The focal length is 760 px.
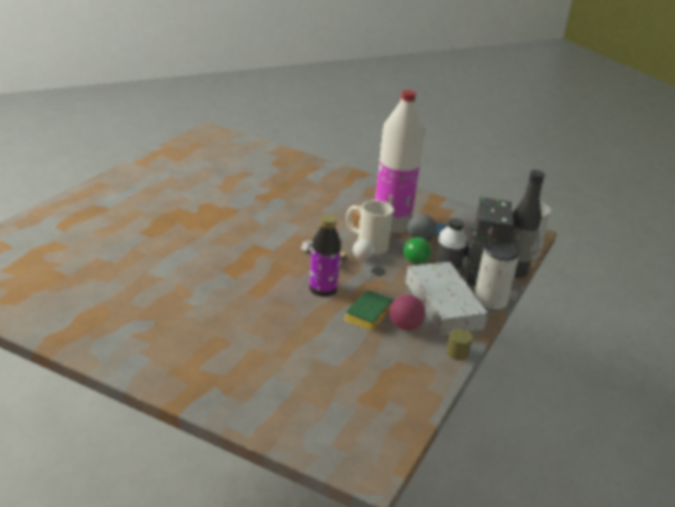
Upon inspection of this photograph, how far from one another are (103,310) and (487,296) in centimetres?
70.8

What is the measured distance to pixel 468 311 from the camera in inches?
55.25

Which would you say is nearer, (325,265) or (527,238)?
(325,265)

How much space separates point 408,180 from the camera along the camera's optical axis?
64.65 inches

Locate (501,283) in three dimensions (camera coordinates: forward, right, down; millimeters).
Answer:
(1442, 314, 57)

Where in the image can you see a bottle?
[527,223]

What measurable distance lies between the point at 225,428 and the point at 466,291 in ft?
1.78

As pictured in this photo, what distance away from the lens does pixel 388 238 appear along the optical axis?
63.91 inches

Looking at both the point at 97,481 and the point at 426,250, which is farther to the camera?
the point at 97,481

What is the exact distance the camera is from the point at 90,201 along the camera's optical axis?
1721 millimetres

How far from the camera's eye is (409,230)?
1661 millimetres

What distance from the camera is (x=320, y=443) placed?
1.15m

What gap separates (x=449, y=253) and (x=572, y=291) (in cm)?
133.1

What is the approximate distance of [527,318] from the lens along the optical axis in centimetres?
255.2

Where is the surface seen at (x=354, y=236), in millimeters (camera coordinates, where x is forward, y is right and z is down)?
(1680, 40, -36)

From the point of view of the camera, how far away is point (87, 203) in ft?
5.62

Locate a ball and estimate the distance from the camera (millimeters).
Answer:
[408, 313], 1365 millimeters

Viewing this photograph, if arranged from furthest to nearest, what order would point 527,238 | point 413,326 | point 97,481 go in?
point 97,481 > point 527,238 > point 413,326

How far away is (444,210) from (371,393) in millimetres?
685
